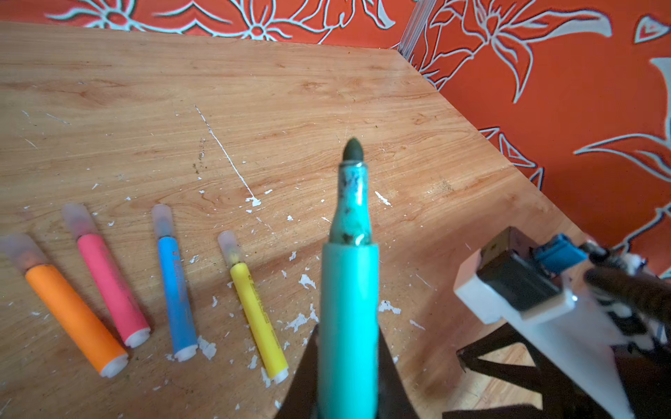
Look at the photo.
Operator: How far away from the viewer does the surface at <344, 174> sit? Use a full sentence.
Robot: The photo places the surface at <344, 174> at a depth of 6.0 cm.
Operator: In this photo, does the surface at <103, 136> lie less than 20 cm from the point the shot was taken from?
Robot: No
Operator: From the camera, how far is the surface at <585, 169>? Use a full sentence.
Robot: The camera is separated from the surface at <585, 169> by 49.5 cm.
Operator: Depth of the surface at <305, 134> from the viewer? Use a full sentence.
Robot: The distance from the camera to the surface at <305, 134> is 37.0 cm.
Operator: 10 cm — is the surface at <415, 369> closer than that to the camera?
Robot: No
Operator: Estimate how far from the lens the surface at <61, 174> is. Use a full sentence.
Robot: Measured from the camera, the surface at <61, 174> is 23.1 cm away.
